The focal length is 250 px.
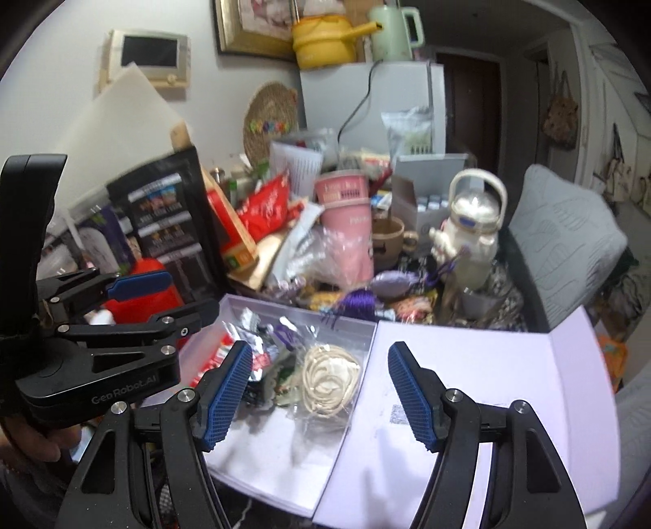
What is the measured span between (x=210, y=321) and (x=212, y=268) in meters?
0.219

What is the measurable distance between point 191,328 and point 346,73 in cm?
90.1

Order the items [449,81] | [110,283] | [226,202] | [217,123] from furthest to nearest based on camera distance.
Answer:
[449,81] > [217,123] > [226,202] > [110,283]

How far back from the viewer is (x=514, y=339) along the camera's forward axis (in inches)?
8.34

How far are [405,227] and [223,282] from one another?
0.335 m

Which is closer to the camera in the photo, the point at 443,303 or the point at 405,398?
the point at 405,398

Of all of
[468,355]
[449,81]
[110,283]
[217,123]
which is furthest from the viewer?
[449,81]

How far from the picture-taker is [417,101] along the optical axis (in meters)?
0.628

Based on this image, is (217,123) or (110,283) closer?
(110,283)

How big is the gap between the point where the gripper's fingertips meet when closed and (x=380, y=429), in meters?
0.116

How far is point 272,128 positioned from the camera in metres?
0.525

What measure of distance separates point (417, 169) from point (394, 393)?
0.396m

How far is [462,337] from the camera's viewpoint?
235 mm

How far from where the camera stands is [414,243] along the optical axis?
43.1 cm

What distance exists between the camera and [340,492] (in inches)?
5.52

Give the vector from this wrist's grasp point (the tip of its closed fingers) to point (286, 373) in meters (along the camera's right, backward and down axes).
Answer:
(-0.040, -0.146, 0.075)

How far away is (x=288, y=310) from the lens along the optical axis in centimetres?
31.7

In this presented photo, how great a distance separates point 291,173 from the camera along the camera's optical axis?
0.440 m

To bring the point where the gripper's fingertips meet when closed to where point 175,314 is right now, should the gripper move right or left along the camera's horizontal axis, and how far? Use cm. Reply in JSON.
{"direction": "left", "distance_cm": 8.5}

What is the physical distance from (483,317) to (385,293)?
134 mm

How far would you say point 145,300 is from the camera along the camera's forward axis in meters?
0.238

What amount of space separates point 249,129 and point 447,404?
55.6cm

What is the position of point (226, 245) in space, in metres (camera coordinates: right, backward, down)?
(-0.132, -0.331, -0.044)

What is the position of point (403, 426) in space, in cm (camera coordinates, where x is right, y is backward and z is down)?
(7.0, -17.7, 12.6)

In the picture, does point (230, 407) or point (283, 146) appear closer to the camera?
point (230, 407)

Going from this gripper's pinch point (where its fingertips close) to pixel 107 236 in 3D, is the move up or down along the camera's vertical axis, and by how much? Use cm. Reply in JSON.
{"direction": "up", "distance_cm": 8.4}

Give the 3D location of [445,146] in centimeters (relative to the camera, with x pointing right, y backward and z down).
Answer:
(41.7, -67.9, -43.7)
